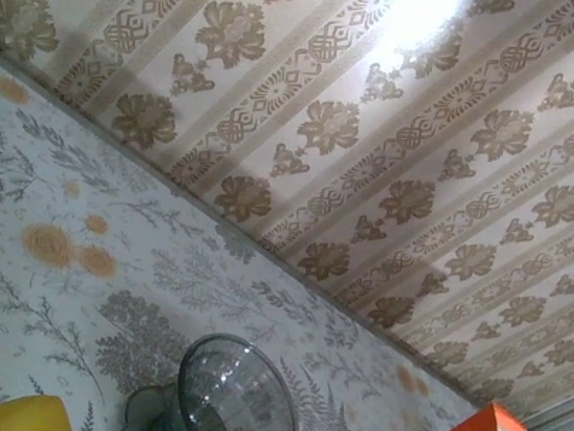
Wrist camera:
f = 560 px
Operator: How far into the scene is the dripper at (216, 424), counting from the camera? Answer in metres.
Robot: 0.42 metres.
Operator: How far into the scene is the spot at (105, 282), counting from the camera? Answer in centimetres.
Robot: 46 centimetres.
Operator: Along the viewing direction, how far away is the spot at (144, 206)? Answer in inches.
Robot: 22 inches.
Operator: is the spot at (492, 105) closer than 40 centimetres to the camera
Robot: Nope.
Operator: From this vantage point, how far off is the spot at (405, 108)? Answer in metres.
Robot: 0.59 metres.
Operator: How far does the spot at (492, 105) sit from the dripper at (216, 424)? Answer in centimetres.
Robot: 42 centimetres.
